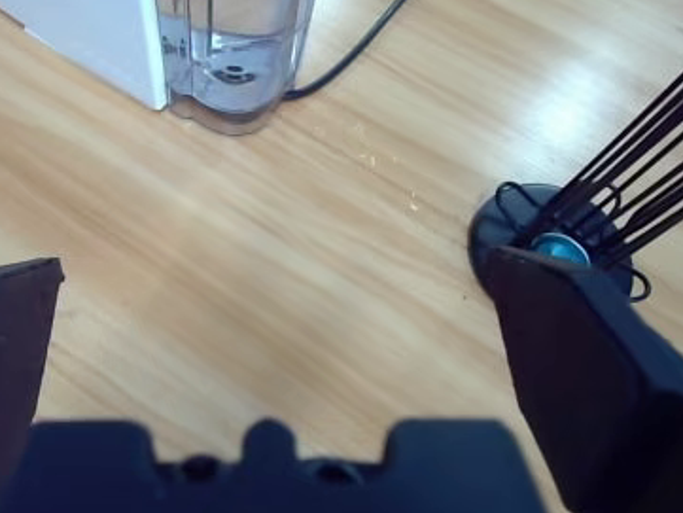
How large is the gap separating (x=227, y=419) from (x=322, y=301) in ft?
0.311

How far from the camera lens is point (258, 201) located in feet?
1.250

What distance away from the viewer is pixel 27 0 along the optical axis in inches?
14.56

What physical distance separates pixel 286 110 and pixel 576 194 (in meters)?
0.202

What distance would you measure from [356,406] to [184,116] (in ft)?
0.758

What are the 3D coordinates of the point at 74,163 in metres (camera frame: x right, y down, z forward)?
(-0.179, -0.063, 0.363)

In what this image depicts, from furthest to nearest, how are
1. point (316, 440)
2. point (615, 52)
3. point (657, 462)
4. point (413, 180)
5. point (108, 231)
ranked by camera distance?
point (615, 52) → point (413, 180) → point (108, 231) → point (316, 440) → point (657, 462)

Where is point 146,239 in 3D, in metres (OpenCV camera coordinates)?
(-0.125, -0.011, 0.351)

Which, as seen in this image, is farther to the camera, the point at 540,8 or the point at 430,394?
the point at 540,8

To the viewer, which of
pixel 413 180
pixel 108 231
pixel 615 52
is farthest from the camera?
pixel 615 52

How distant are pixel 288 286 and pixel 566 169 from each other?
23.3 cm

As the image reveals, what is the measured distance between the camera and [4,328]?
89 millimetres

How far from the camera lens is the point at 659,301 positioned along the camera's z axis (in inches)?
16.23

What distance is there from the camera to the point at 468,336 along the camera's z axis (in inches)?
14.58

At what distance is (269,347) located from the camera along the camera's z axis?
1.108 feet

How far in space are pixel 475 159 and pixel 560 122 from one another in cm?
8.3

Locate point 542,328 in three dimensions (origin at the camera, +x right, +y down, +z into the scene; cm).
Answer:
(3.5, 1.3, 10.3)

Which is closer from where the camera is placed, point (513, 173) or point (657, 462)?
point (657, 462)

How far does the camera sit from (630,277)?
1.316 feet

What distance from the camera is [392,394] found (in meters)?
0.342

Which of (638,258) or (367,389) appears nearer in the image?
(367,389)

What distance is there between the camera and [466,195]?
0.418 metres

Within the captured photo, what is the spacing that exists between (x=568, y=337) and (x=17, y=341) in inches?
3.68
